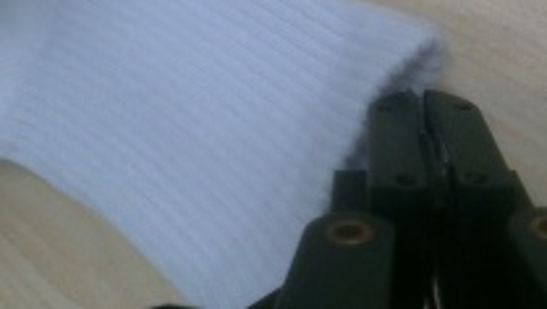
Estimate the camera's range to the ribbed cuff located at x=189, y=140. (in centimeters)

13.0 cm

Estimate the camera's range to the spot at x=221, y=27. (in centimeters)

12.9 cm

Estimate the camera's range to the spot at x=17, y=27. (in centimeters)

16.8 cm

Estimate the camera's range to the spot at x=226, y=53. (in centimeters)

12.6 cm

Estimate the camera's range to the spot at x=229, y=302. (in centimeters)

11.8 cm

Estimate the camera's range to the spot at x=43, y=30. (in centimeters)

16.6 cm

